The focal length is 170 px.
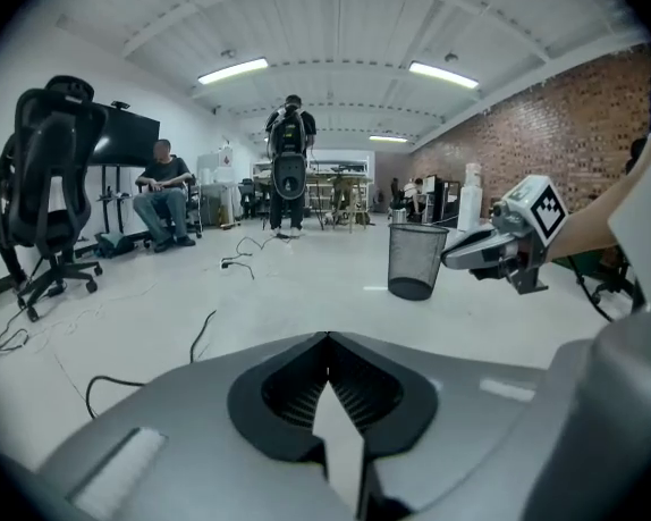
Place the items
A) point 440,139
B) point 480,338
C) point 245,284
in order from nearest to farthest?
1. point 480,338
2. point 245,284
3. point 440,139

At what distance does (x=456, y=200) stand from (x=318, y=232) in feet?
10.355

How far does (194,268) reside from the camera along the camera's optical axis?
2.942 feet

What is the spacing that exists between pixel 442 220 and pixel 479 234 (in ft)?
13.281

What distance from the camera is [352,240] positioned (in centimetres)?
173.4

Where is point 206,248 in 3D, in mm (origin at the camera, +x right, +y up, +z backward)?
(-1075, 105, -1380)

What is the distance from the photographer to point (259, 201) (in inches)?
178.68

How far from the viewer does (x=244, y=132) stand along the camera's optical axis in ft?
13.450

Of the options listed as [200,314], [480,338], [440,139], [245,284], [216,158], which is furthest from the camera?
[440,139]

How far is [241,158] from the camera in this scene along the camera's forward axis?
4.205 meters

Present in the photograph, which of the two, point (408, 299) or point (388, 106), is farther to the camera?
point (388, 106)

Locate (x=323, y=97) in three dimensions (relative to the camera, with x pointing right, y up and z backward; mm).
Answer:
(-54, 3638, -2903)

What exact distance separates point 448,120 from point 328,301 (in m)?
5.143

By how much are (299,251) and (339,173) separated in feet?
4.043

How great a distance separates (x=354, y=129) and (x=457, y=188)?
366.0 centimetres

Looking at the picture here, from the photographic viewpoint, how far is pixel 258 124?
3877 mm

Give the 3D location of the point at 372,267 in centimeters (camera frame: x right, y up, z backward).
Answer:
(26.8, -4.0, -95.7)

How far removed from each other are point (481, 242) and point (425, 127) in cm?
584.7

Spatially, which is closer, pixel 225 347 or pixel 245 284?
pixel 225 347

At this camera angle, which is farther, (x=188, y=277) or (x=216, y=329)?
(x=188, y=277)

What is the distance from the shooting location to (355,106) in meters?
3.220

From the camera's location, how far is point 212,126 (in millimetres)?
2849

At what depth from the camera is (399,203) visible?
3.887 metres
